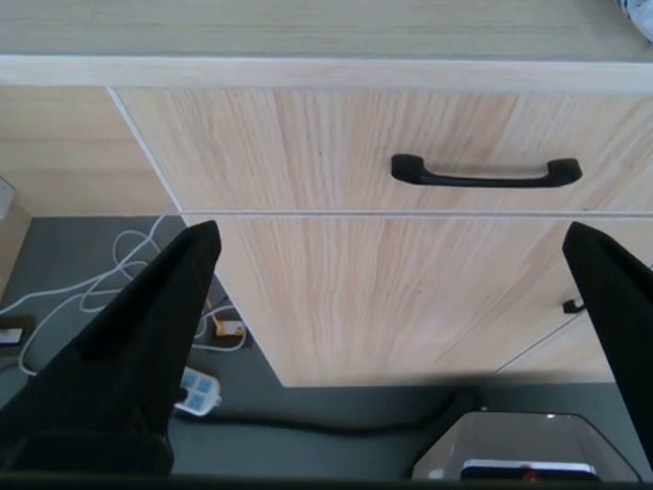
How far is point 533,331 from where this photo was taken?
1.937 feet

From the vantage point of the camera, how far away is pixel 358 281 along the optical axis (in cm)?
44.4

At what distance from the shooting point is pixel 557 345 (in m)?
0.645

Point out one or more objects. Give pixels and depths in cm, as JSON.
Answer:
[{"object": "black handle", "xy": [486, 181], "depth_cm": 27.0}]

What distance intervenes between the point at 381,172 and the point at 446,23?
98 millimetres

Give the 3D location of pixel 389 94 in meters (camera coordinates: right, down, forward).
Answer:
(0.033, -0.078, 0.230)

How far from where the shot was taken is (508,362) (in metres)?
0.746

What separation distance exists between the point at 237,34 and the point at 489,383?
0.866 metres

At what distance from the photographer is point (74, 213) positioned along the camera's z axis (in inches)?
43.17

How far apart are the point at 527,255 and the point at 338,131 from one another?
0.755ft

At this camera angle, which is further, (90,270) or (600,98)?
(90,270)

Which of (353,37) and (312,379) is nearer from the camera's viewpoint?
(353,37)

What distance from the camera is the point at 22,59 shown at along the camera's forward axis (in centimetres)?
23.0

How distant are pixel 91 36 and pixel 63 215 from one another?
1017 millimetres

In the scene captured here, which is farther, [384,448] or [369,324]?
[384,448]

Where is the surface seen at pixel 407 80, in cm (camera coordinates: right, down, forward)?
(4.1, -8.2, 22.1)

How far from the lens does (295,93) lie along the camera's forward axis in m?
0.233

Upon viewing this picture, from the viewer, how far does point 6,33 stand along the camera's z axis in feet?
0.772
